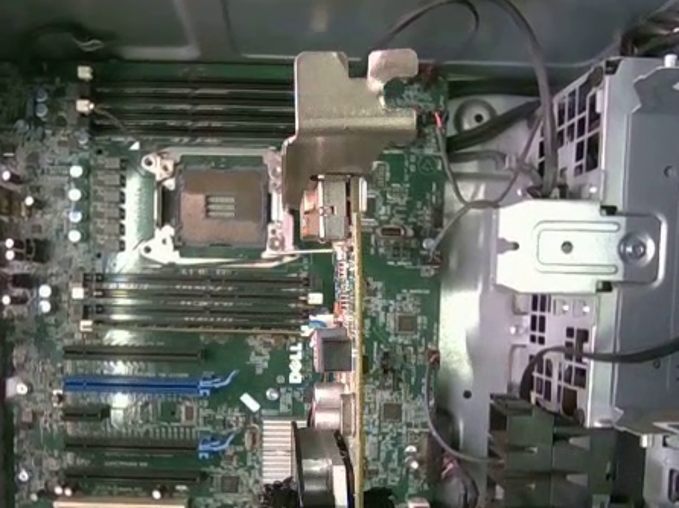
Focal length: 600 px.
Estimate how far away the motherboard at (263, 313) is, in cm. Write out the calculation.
True span ≈ 28.5 cm
Edge pixels: (0, 308), (437, 317)
Span in the image = √((437 - 0)² + (317 - 308)²) = 437 px
Distance = focal length · true span / span in the image = 600 · 28.5 / 437 = 39.1 cm
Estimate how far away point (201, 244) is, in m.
0.386
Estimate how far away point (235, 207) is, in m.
0.384
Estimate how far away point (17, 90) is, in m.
0.381
